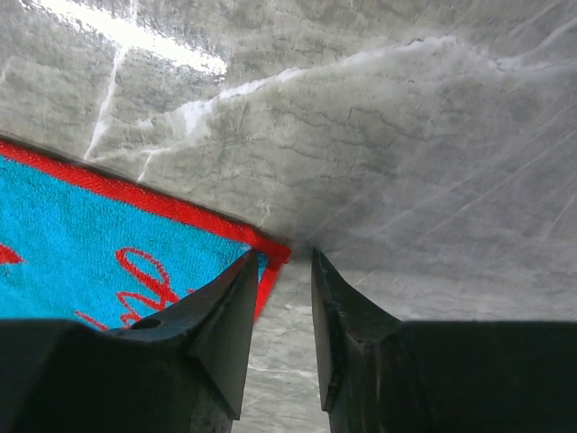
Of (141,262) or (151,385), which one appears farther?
(141,262)

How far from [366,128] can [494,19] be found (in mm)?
42

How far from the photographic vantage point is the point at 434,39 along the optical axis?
9.2 cm

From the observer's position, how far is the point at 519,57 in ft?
0.300

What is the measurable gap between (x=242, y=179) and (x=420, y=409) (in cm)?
10.7

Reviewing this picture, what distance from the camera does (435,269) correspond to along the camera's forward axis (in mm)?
144

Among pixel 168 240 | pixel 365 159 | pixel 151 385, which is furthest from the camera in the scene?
pixel 168 240

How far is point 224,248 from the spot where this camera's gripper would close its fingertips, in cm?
2.5

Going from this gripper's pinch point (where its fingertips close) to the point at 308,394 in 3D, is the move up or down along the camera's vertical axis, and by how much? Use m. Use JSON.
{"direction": "down", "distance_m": 0.100}

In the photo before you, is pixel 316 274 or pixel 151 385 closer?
pixel 151 385

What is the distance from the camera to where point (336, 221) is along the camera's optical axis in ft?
0.444

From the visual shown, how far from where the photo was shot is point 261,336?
0.195m

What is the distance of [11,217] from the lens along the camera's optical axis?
157 mm

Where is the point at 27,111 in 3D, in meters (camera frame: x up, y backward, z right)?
(0.036, -0.123, -0.094)

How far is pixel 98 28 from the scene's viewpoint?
10.2 centimetres

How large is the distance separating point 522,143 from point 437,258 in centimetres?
5.3

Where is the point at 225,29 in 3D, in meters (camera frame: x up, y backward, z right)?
(0.051, -0.097, -0.019)

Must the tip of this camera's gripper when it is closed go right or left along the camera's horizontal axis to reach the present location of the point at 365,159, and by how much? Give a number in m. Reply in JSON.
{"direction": "right", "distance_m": 0.028}

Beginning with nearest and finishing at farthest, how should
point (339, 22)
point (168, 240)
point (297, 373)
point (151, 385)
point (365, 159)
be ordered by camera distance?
1. point (151, 385)
2. point (339, 22)
3. point (365, 159)
4. point (168, 240)
5. point (297, 373)

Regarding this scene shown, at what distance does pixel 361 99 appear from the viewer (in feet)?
0.343

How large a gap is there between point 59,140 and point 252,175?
0.239ft

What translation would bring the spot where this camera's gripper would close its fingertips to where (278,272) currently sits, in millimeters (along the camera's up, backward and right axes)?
(-8, -9, -2)

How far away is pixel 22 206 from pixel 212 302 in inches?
4.63

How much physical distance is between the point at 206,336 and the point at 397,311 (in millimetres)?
116

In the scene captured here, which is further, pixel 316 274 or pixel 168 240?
pixel 168 240

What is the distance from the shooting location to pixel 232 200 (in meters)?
0.136

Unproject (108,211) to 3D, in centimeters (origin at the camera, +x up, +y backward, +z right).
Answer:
(0.1, -14.8, -7.8)
